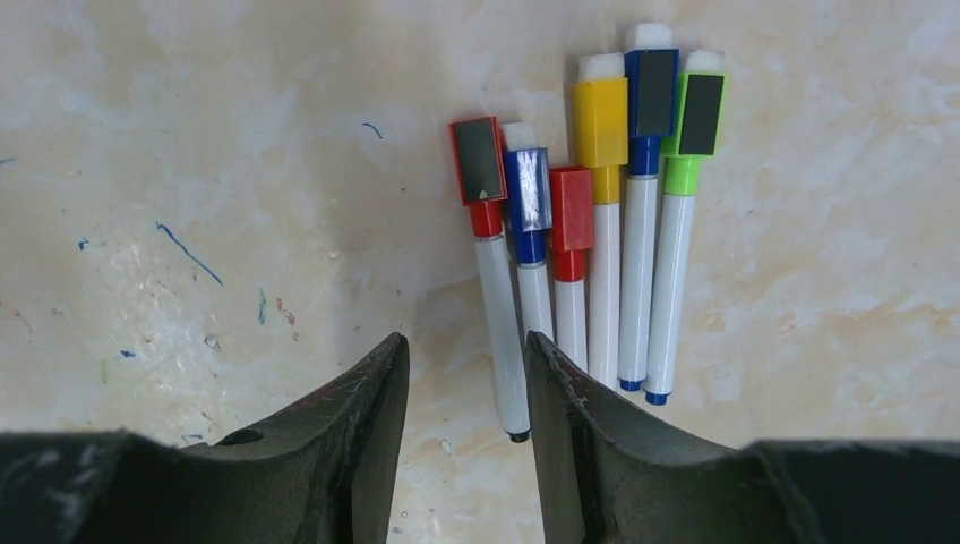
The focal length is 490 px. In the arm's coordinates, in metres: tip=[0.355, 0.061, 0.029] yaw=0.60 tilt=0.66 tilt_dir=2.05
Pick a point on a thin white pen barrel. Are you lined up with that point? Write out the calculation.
Thin white pen barrel: pixel (678, 204)
Where the gripper would land if it went straight down: (464, 329)
Error right in the picture ≈ 0.064 m
Error up in the picture ≈ 0.042 m
Picture right, in the arm's axes = (cos(yaw), sin(yaw)) = (cos(0.60), sin(0.60)) = (0.825, 0.565)
Picture up, in the arm's axes = (-sin(yaw), cos(yaw)) = (-0.565, 0.825)
Move = error right · picture right + error up · picture up = 0.064 · (0.825, 0.565) + 0.042 · (-0.565, 0.825) = (0.029, 0.071) m
Target = tip + move = (0.355, 0.061) + (0.029, 0.071) = (0.384, 0.132) m
Length of the move = √(0.029² + 0.071²) = 0.077 m
Lined up (within 0.02 m)? 0.077 ≥ 0.02, so no
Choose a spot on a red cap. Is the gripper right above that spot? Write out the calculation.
Red cap: pixel (571, 178)
Where the gripper would land if it went straight down: (464, 329)
Error right in the picture ≈ 0.029 m
Error up in the picture ≈ 0.049 m
Picture right, in the arm's axes = (cos(yaw), sin(yaw)) = (cos(0.60), sin(0.60)) = (0.825, 0.565)
Picture up, in the arm's axes = (-sin(yaw), cos(yaw)) = (-0.565, 0.825)
Move = error right · picture right + error up · picture up = 0.029 · (0.825, 0.565) + 0.049 · (-0.565, 0.825) = (-0.004, 0.057) m
Target = tip + move = (0.355, 0.061) + (-0.004, 0.057) = (0.351, 0.118) m
Length of the move = √((-0.004)² + 0.057²) = 0.057 m
Lined up (within 0.02 m)? 0.057 ≥ 0.02, so no
